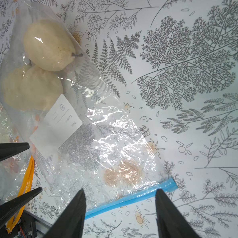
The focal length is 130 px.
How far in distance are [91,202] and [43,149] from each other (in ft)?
0.577

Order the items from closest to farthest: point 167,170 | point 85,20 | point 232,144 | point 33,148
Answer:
1. point 232,144
2. point 167,170
3. point 85,20
4. point 33,148

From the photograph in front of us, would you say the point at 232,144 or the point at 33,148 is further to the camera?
the point at 33,148

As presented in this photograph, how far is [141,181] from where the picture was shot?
0.659ft

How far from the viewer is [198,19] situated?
15.3cm

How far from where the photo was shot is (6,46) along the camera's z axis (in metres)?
0.408

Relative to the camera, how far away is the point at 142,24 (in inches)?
7.35

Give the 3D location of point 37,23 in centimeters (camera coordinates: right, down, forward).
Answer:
(-12.7, -13.8, 20.8)

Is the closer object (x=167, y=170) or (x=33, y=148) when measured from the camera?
(x=167, y=170)

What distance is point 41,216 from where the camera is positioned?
36.3cm

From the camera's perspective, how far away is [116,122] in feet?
0.714

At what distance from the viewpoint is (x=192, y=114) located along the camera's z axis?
16.2 cm

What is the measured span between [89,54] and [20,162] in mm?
377

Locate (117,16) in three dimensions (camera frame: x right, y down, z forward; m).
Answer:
(-0.003, -0.145, 0.206)

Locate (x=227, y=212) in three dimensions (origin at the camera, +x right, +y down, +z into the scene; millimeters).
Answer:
(121, 98, 149)

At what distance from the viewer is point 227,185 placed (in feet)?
0.483

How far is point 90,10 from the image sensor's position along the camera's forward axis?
23.2cm

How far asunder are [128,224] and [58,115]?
238mm

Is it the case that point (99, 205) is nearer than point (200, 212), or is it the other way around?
point (200, 212)

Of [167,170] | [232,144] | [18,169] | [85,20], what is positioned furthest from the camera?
[18,169]

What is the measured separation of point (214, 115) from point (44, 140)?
34.7 cm

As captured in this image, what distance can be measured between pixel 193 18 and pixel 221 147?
5.52 inches

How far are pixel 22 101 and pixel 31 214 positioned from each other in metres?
0.331
